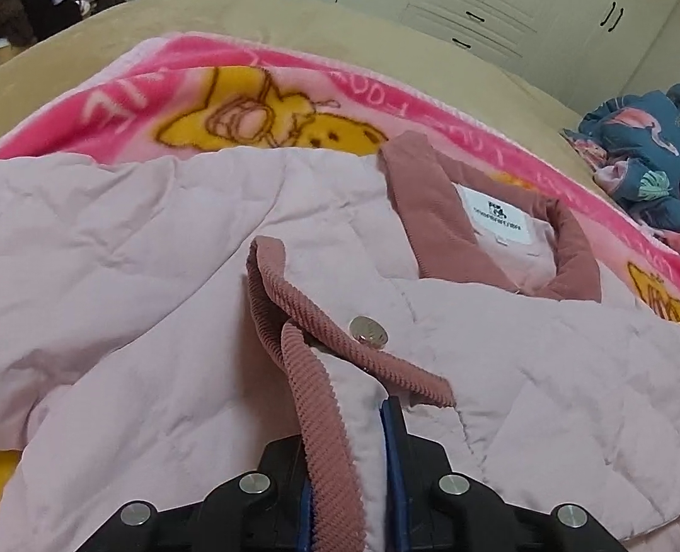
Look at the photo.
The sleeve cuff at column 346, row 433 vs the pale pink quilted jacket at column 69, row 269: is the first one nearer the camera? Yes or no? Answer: yes
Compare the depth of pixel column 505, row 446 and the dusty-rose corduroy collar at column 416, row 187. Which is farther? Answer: the dusty-rose corduroy collar at column 416, row 187
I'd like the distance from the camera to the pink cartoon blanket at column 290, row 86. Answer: 39.4 cm
